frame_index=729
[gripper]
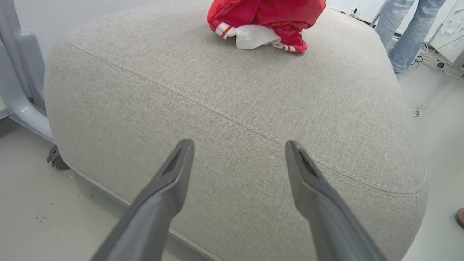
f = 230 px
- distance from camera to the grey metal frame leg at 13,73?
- ~47.7 cm
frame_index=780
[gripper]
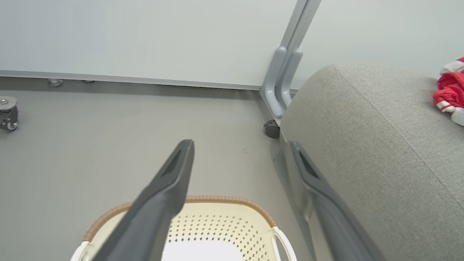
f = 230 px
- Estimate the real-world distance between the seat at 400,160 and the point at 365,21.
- ~61.6 cm
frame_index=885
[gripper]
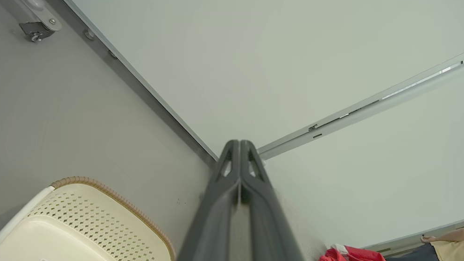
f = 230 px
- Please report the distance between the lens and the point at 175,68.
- ~74.8 cm
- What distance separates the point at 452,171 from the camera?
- ~98.6 cm
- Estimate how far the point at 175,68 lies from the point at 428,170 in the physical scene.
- ~115.1 cm
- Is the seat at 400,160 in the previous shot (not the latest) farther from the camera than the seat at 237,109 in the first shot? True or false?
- true
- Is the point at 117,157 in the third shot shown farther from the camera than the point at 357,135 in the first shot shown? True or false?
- true
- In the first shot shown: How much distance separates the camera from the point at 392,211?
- ~21.7 cm
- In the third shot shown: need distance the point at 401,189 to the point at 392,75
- ~63.1 cm
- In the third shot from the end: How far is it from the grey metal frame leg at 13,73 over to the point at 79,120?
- ~33.7 cm
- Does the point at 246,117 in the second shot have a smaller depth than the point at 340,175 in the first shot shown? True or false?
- false
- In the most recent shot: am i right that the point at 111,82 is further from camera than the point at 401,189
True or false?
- false
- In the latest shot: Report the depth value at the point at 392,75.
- ~73.7 cm
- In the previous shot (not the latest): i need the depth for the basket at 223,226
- ~44.8 cm
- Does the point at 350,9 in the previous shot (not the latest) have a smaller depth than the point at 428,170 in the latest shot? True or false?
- true
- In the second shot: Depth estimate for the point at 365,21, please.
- ~76.4 cm
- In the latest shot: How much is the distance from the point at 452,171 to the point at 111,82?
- ~145.4 cm
